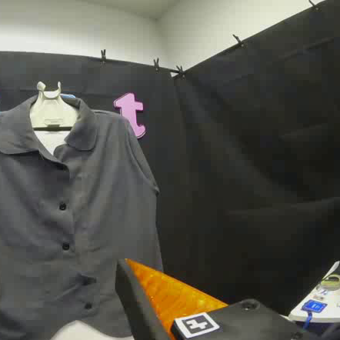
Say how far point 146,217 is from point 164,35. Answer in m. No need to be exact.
2.5
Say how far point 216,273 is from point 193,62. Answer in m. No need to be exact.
1.9
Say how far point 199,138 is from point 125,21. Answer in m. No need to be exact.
1.7
